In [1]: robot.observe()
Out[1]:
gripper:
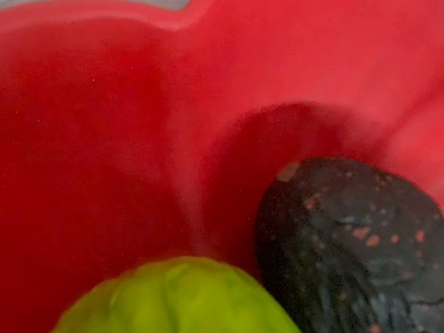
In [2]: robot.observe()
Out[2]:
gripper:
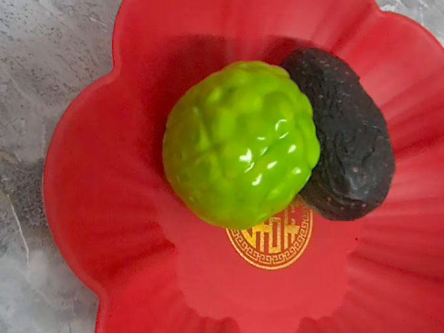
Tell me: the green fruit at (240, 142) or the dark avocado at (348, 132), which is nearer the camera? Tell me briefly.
The green fruit is in front.
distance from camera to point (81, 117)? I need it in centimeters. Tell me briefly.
I'd say 17 cm.
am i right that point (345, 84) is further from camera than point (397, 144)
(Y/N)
N
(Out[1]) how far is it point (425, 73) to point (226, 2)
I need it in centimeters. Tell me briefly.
Roughly 6 cm.
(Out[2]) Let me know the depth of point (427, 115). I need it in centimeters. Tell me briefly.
I'd say 28 cm.
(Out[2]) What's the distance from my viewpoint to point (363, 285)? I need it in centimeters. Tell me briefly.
That's 28 cm.
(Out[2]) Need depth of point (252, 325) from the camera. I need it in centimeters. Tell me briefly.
Roughly 24 cm.
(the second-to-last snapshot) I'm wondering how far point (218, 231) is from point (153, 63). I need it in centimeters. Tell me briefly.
Approximately 6 cm.
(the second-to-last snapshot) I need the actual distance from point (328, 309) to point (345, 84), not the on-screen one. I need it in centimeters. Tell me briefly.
Around 5 cm.
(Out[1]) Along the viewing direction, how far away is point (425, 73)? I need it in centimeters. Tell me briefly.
Around 12 cm.
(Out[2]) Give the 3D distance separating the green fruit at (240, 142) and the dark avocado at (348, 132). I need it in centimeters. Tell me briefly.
I get 7 cm.
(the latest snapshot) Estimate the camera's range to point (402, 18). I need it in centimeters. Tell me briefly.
26 cm from the camera.
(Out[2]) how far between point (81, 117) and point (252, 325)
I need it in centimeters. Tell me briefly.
14 cm or so.
